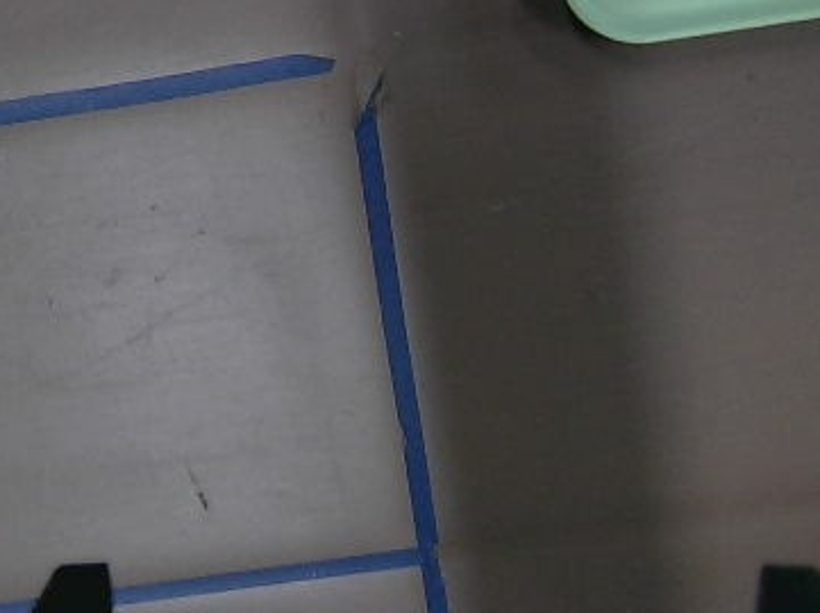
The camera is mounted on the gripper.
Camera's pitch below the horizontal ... 70°
